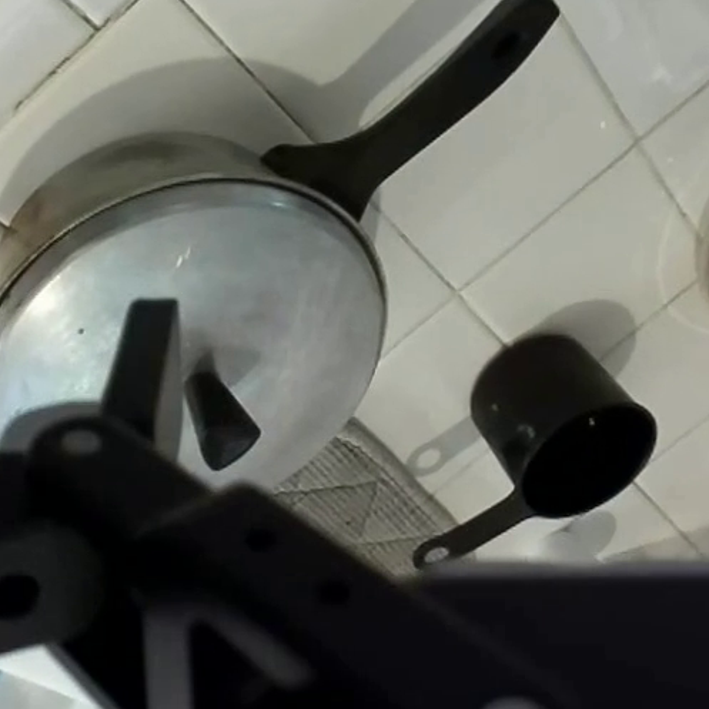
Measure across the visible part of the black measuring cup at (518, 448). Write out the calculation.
Real size ~ 8.0 cm
Opposite edges: (488, 361), (543, 517)
Size in pixels = sqrt((543 - 488)**2 + (517 - 361)**2) = 165 px
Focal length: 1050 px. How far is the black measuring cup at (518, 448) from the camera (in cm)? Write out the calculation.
Distance from the camera = focal length * real size / size in pixels = 1050 * 8.0 / 165 = 50.9 cm
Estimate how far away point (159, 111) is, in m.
0.403
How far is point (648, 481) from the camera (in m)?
0.646
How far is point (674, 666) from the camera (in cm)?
8.5
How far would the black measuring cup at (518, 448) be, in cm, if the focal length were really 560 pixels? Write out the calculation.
Distance from the camera = focal length * real size / size in pixels = 560 * 8.0 / 165 = 27.2 cm
